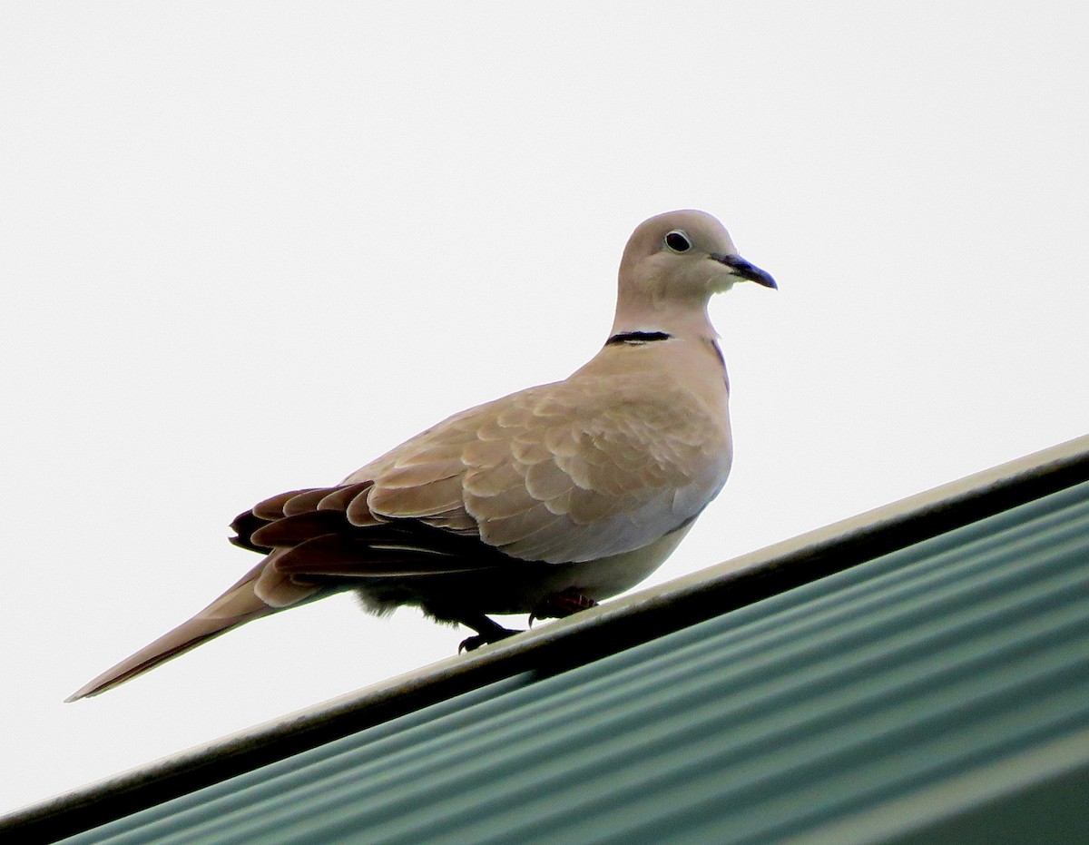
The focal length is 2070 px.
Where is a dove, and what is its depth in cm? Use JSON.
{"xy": [518, 477], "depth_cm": 74.9}
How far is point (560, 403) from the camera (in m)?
0.800
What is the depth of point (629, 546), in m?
0.767
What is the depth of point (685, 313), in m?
0.930
